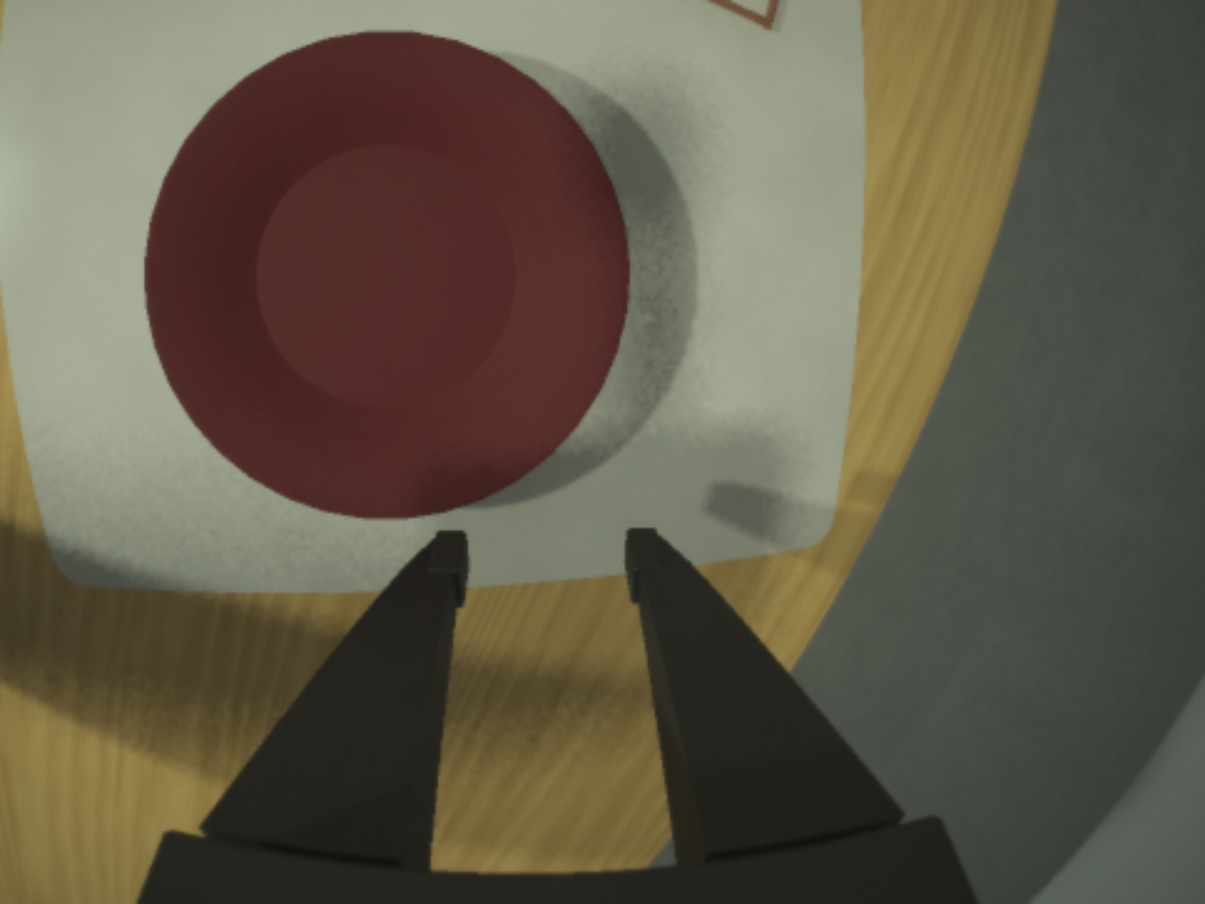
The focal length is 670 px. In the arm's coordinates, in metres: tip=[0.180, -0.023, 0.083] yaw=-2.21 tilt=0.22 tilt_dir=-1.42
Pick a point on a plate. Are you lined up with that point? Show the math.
Plate: at (387, 275)
Where the gripper would land: (522, 476)
Offset right in the picture ≈ -0.039 m
Offset up in the picture ≈ 0.064 m
Picture right, in the arm's axes = (cos(yaw), sin(yaw)) = (cos(-2.21), sin(-2.21)) = (-0.597, -0.803)
Picture up, in the arm's axes = (-sin(yaw), cos(yaw)) = (0.803, -0.597)
Move = offset right · picture right + offset up · picture up = -0.039 · (-0.597, -0.803) + 0.064 · (0.803, -0.597) = (0.075, -0.007) m
New position = tip + move = (0.180, -0.023) + (0.075, -0.007) = (0.255, -0.030) m
Length of the move = √(0.075² + (-0.007)²) = 0.075 m
Lined up (within 0.02 m)? 0.075 ≥ 0.02, so no
